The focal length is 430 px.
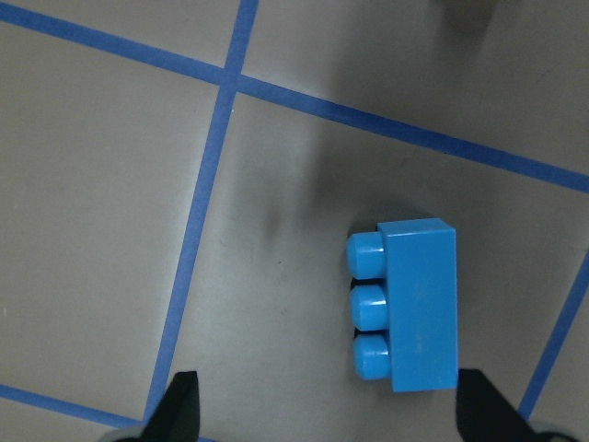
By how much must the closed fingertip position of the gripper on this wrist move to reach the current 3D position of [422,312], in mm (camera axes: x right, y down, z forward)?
(57, -8, 75)

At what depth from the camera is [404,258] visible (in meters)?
0.229

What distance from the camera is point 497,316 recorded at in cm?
26.8

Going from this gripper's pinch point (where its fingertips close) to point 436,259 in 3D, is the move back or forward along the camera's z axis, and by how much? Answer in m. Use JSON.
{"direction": "forward", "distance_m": 0.068}

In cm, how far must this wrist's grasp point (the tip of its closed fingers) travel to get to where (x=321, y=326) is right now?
11.1

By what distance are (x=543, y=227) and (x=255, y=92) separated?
188 millimetres

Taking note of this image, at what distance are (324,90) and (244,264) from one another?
11.3cm

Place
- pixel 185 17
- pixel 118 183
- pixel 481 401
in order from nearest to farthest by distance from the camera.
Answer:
pixel 481 401, pixel 185 17, pixel 118 183

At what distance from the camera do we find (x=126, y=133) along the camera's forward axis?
24.7 centimetres

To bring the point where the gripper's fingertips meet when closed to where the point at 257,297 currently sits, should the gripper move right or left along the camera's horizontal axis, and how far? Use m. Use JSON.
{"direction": "left", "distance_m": 0.037}

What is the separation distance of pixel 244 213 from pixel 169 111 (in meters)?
0.072

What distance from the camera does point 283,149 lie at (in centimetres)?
24.7

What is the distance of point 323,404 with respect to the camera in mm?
284

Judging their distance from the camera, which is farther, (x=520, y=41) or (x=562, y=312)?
(x=562, y=312)

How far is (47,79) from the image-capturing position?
0.240 meters

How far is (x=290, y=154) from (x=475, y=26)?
0.401 ft

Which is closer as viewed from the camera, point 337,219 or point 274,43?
point 274,43

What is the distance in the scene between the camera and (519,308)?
10.50 inches

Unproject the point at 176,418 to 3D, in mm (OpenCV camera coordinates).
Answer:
(-33, 54, 118)

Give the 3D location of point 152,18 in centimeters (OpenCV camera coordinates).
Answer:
(-7.9, -11.2, 23.3)

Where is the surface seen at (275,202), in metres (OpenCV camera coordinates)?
(-0.013, -0.012, 0.254)

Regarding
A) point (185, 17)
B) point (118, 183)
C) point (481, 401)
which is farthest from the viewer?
point (118, 183)

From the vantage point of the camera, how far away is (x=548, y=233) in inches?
10.08

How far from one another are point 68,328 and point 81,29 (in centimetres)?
18.1

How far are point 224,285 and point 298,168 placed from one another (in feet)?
0.284

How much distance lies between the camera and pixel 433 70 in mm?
237
